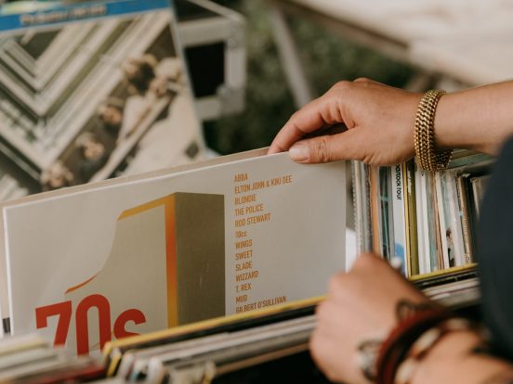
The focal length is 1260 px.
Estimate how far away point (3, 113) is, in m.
1.45
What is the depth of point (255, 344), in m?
0.92
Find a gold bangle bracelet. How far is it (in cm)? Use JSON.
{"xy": [427, 134], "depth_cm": 111.3}
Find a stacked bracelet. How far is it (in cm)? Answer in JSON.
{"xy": [410, 357], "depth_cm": 84.0}
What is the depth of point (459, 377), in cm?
81.3
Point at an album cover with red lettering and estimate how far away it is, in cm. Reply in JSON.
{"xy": [169, 249], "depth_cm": 108.8}
